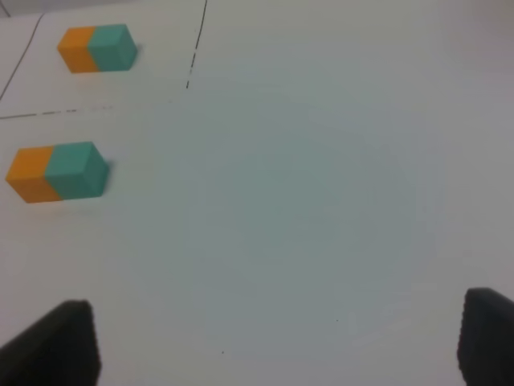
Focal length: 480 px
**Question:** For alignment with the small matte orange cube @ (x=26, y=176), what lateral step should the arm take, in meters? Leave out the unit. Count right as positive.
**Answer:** -0.220

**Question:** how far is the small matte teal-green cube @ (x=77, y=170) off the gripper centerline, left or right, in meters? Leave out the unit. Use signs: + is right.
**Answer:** -0.170

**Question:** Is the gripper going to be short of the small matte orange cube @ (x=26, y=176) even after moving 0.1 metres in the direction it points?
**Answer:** yes

